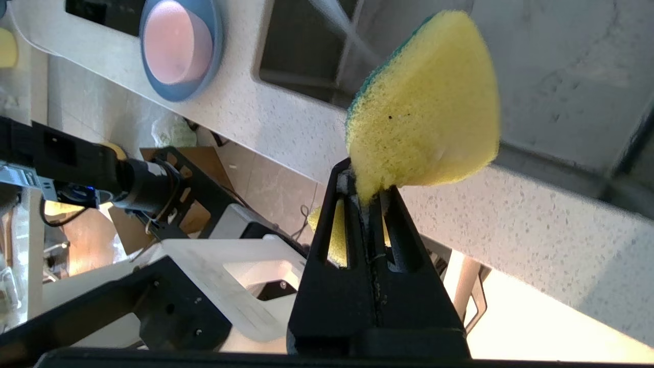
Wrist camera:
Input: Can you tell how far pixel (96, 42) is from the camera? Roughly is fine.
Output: 29 inches
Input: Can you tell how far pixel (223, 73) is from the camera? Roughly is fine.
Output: 20 inches
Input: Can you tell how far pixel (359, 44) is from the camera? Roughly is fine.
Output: 25 inches
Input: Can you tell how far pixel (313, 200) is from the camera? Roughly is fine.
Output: 59 inches
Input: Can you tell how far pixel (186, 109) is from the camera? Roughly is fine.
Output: 23 inches
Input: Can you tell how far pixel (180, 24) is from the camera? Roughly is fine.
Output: 19 inches
